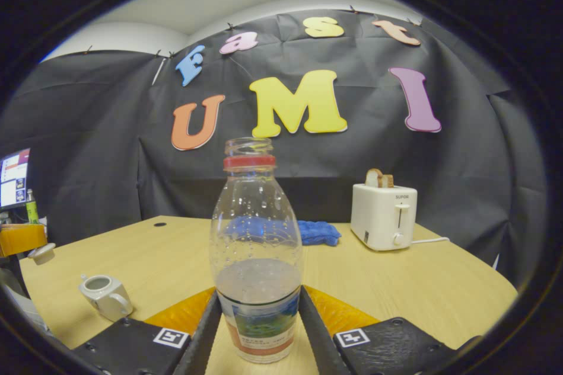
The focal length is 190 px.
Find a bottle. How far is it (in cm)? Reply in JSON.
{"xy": [254, 246], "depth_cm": 9.7}
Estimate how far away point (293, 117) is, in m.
0.593
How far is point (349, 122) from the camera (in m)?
0.515
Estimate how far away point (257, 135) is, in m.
0.655
